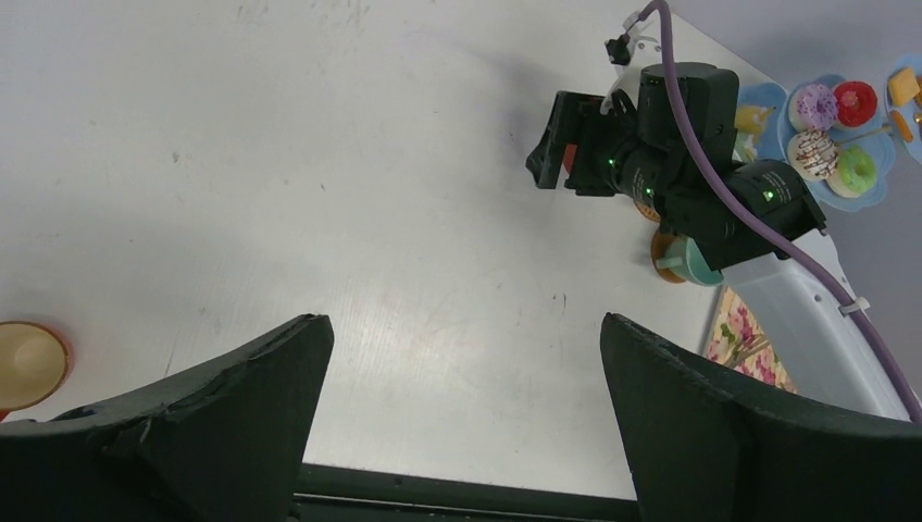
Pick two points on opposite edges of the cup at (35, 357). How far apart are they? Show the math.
Actual size ≈ 5.9 cm
Endpoints: (35, 323), (35, 404)
Apparent size = 404 - 323 = 81 px
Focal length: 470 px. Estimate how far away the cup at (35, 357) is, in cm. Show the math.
Depth = focal length · actual size / apparent size = 470 · 5.9 / 81 = 34.2 cm
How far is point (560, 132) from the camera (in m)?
0.470
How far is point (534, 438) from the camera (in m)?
0.574
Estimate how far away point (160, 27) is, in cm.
43.5
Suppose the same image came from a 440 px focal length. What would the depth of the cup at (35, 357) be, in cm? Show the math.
Depth = focal length · actual size / apparent size = 440 · 5.9 / 81 = 32.0 cm
